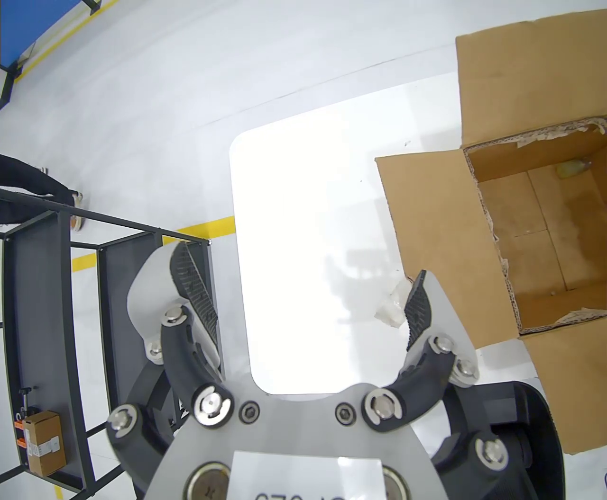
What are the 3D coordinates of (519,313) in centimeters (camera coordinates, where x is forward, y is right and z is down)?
(35.8, 37.9, 9.9)

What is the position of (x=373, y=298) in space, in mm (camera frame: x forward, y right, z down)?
(429, 150, 82)

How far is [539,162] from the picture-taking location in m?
0.34

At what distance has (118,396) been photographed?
3.060 ft

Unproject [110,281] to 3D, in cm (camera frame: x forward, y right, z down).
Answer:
(99.7, -83.5, 12.0)

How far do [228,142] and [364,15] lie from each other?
3.395ft

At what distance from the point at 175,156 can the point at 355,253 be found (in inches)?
55.04

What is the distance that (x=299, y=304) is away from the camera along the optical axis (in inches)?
18.25

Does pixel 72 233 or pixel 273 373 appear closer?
pixel 273 373

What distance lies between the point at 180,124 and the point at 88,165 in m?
0.85

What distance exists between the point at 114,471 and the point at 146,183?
1426mm

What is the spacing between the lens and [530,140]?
25.9 cm

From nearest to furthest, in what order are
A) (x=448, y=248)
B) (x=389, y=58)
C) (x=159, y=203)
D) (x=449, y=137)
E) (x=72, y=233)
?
(x=448, y=248) < (x=449, y=137) < (x=389, y=58) < (x=159, y=203) < (x=72, y=233)

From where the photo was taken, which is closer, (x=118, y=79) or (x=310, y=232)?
(x=310, y=232)

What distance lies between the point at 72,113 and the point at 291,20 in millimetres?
1910

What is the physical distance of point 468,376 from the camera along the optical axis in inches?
3.03

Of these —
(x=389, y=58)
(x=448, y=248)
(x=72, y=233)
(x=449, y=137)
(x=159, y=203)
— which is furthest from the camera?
(x=72, y=233)

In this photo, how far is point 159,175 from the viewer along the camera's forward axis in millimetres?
1391

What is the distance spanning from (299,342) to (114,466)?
1.85 meters

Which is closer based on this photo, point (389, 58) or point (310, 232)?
point (310, 232)

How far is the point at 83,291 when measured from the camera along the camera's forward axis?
58.01 inches

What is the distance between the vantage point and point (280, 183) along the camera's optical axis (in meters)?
0.50

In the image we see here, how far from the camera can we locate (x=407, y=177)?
256 mm
